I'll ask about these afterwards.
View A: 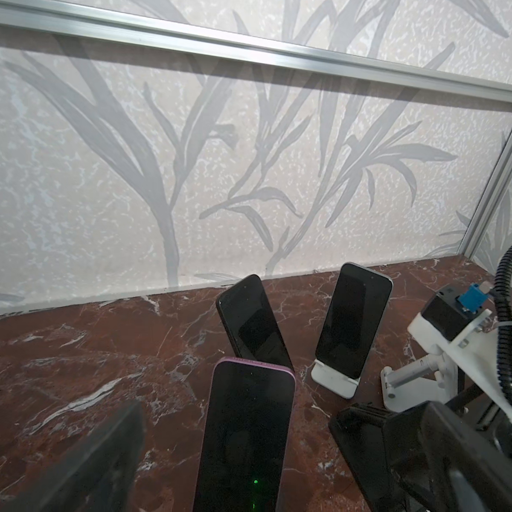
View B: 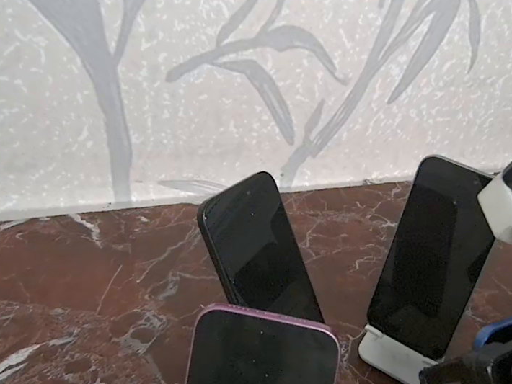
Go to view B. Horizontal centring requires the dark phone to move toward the left.
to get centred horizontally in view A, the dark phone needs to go left.
